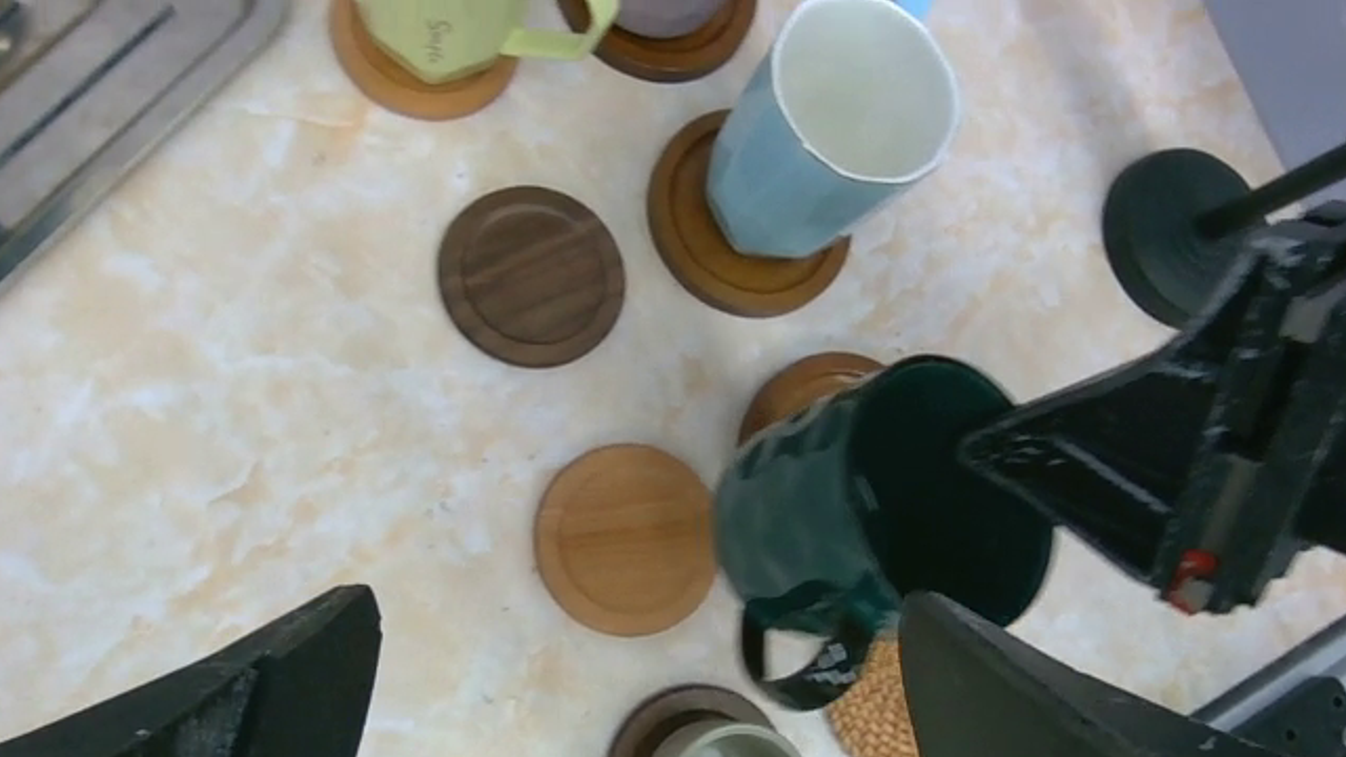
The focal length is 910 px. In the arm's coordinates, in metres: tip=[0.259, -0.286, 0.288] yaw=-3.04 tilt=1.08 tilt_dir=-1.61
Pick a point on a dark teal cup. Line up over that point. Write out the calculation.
Dark teal cup: pixel (823, 577)
Spot straight below the gripper: (480, 652)
Offset right in the image: about 0.090 m
Offset up in the image: about 0.020 m
Image right, in the arm's axes = (cos(yaw), sin(yaw)) = (cos(-3.04), sin(-3.04)) = (-0.995, -0.101)
Image up, in the arm's axes = (-sin(yaw), cos(yaw)) = (0.101, -0.995)
Move = offset right * image right + offset up * image up = 0.090 * (-0.995, -0.101) + 0.020 * (0.101, -0.995) = (-0.088, -0.029) m
New position = tip + move = (0.259, -0.286) + (-0.088, -0.029) = (0.171, -0.315) m
Length of the move = sqrt((-0.088)^2 + (-0.029)^2) = 0.093 m
Lined up before moving (within 0.02 m)? 0.093 >= 0.02, so no
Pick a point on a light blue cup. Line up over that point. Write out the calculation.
Light blue cup: pixel (848, 110)
Spot straight below the gripper: (480, 652)
Offset right in the image: about 0.149 m
Offset up in the image: about 0.240 m
Image right, in the arm's axes = (cos(yaw), sin(yaw)) = (cos(-3.04), sin(-3.04)) = (-0.995, -0.101)
Image up, in the arm's axes = (-sin(yaw), cos(yaw)) = (0.101, -0.995)
Move = offset right * image right + offset up * image up = 0.149 * (-0.995, -0.101) + 0.240 * (0.101, -0.995) = (-0.124, -0.254) m
New position = tip + move = (0.259, -0.286) + (-0.124, -0.254) = (0.135, -0.540) m
Length of the move = sqrt((-0.124)^2 + (-0.254)^2) = 0.283 m
Lined up before moving (within 0.02 m)? 0.283 >= 0.02, so no
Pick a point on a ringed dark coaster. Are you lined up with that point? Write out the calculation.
Ringed dark coaster: pixel (533, 282)
Spot straight below the gripper: (480, 652)
Offset right in the image: about 0.019 m
Offset up in the image: about 0.174 m
Image right, in the arm's axes = (cos(yaw), sin(yaw)) = (cos(-3.04), sin(-3.04)) = (-0.995, -0.101)
Image up, in the arm's axes = (-sin(yaw), cos(yaw)) = (0.101, -0.995)
Move = offset right * image right + offset up * image up = 0.019 * (-0.995, -0.101) + 0.174 * (0.101, -0.995) = (-0.001, -0.175) m
New position = tip + move = (0.259, -0.286) + (-0.001, -0.175) = (0.258, -0.461) m
Length of the move = sqrt((-0.001)^2 + (-0.175)^2) = 0.175 m
Lined up (within 0.02 m)? 0.175 >= 0.02, so no
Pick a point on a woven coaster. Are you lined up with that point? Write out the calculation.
Woven coaster: pixel (873, 728)
Spot straight below the gripper: (480, 652)
Offset right in the image: about 0.192 m
Offset up in the image: about -0.036 m
Image right, in the arm's axes = (cos(yaw), sin(yaw)) = (cos(-3.04), sin(-3.04)) = (-0.995, -0.101)
Image up, in the arm's axes = (-sin(yaw), cos(yaw)) = (0.101, -0.995)
Move = offset right * image right + offset up * image up = 0.192 * (-0.995, -0.101) + (-0.036) * (0.101, -0.995) = (-0.195, 0.016) m
New position = tip + move = (0.259, -0.286) + (-0.195, 0.016) = (0.064, -0.270) m
Length of the move = sqrt((-0.195)^2 + 0.016^2) = 0.196 m
Lined up (within 0.02 m)? 0.196 >= 0.02, so no
